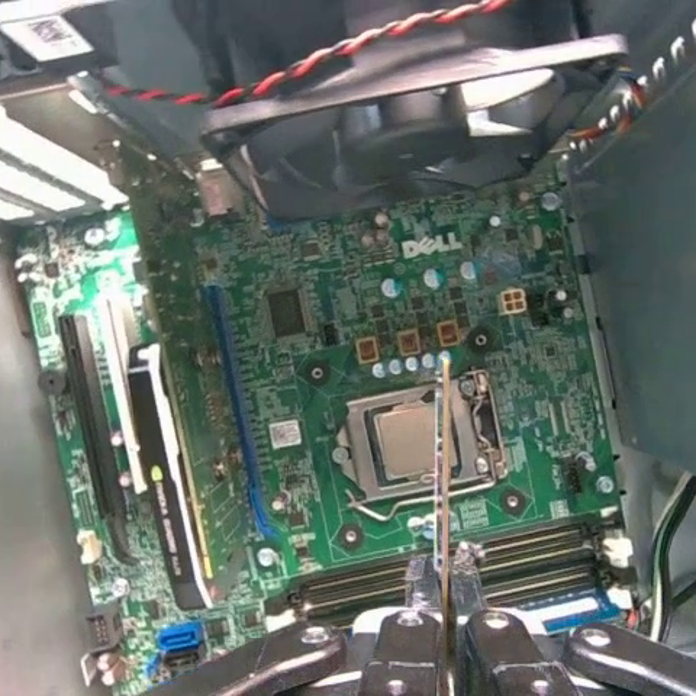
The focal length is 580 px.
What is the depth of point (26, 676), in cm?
21.3
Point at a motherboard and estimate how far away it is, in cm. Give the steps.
Position in the image: (238, 361)
Edge pixels: (57, 434), (593, 354)
Apparent span = √((593 - 57)² + (434 - 354)²) = 542 px
Physical span ≈ 24.4 cm
Depth = focal length × physical span / apparent span = 580 × 24.4 / 542 = 26.1 cm
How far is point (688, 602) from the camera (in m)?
0.278
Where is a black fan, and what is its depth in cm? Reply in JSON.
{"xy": [441, 109], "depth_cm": 14.7}
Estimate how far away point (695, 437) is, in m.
0.203
